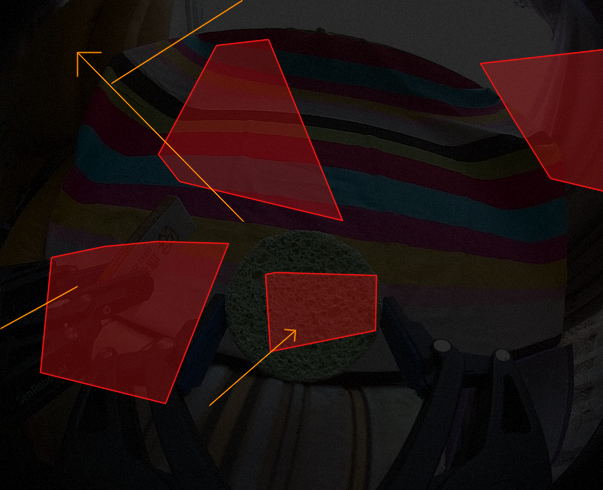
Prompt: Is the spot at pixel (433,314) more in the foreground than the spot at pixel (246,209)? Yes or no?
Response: yes

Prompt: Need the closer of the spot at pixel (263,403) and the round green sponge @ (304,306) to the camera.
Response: the round green sponge @ (304,306)

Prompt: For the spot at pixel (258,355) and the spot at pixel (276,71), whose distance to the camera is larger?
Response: the spot at pixel (276,71)

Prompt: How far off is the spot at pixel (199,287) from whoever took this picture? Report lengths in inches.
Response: 7.4 inches

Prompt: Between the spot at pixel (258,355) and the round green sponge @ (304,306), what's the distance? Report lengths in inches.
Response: 1.2 inches

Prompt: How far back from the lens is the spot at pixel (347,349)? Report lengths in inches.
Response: 3.7 inches

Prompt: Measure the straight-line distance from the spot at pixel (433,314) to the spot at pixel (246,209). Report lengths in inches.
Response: 8.6 inches

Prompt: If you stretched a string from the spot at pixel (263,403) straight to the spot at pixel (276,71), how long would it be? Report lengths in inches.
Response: 23.5 inches

